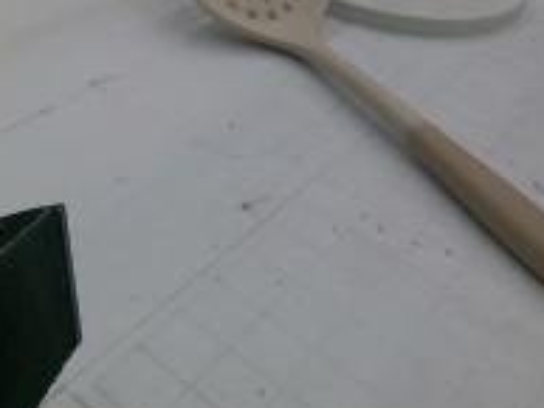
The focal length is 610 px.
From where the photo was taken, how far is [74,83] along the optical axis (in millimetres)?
323

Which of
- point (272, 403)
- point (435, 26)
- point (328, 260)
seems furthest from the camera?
point (435, 26)

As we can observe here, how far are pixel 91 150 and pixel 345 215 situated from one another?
12.0 cm

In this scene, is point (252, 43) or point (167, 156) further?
point (252, 43)

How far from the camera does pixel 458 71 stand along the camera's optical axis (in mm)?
372

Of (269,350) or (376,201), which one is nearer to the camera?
(269,350)

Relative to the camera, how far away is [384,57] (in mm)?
374

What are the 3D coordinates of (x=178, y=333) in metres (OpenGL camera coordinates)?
(-0.032, -0.046, -0.218)

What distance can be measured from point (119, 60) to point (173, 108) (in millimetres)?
55

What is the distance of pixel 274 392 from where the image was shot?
20.5 cm

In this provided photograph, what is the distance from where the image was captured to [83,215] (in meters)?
0.255

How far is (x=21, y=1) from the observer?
38.3cm

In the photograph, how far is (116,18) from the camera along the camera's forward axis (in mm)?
379

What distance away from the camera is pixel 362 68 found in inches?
14.28

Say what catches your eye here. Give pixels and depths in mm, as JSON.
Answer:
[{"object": "spoon", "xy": [373, 91], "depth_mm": 322}]

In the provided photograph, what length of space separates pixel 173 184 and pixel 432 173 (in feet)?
0.409

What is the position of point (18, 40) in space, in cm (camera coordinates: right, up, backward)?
(-14.2, 9.2, -34.8)

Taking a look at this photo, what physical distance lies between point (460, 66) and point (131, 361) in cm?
27.4
